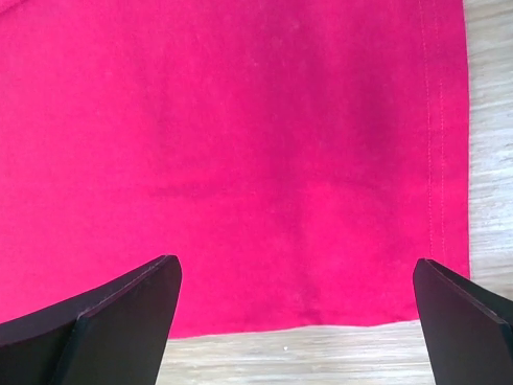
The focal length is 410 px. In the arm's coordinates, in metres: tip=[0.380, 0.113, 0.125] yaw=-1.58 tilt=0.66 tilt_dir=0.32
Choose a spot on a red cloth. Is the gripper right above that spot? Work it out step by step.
Red cloth: at (254, 122)
Going straight down, the gripper lands at: (340, 203)
Gap right in the picture ≈ -0.053 m
Gap up in the picture ≈ 0.048 m
Picture right, in the arm's axes = (cos(yaw), sin(yaw)) = (cos(-1.58), sin(-1.58)) = (-0.009, -1.000)
Picture up, in the arm's axes = (-sin(yaw), cos(yaw)) = (1.000, -0.009)
Move = gap right × picture right + gap up × picture up = -0.053 × (-0.009, -1.000) + 0.048 × (1.000, -0.009) = (0.048, 0.053) m
Target = tip + move = (0.380, 0.113) + (0.048, 0.053) = (0.428, 0.166) m
Length of the move = √(0.048² + 0.053²) = 0.072 m
Lined up (within 0.02 m)? 0.072 ≥ 0.02, so no
